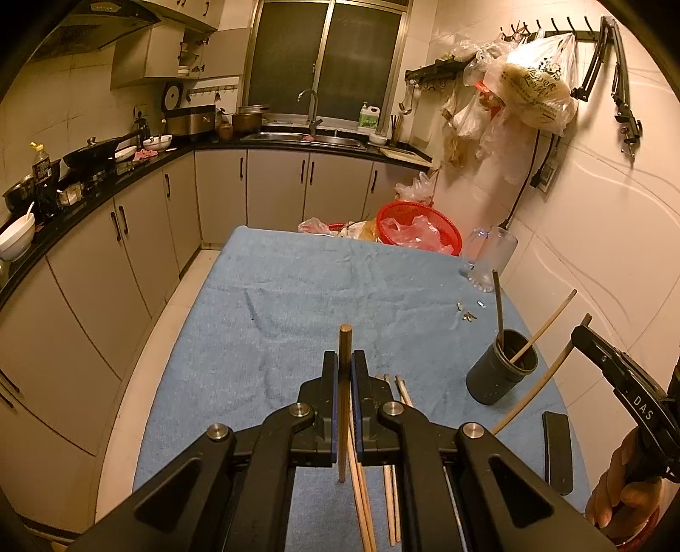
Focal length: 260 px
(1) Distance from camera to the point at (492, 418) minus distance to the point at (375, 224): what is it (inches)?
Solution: About -23.1 in.
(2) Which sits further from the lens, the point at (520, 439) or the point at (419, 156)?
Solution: The point at (419, 156).
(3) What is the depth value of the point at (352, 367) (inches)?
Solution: About 4.2 in.
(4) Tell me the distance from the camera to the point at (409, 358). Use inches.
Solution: About 15.6 in.
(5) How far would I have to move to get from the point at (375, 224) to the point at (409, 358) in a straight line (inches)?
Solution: About 24.3 in.
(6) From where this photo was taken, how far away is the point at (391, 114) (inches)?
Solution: About 63.0 in.
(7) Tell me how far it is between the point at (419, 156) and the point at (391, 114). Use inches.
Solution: About 19.1 in.
